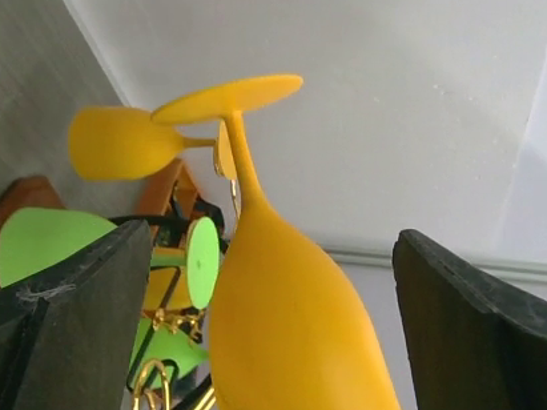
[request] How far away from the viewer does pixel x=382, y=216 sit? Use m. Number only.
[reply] 0.939
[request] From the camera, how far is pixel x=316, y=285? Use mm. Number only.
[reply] 223
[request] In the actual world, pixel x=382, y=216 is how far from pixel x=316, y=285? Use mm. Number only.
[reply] 738
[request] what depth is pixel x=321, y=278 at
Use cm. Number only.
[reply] 22.6
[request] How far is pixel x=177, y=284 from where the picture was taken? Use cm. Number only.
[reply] 53.9
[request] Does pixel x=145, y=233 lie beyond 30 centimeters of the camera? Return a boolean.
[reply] false
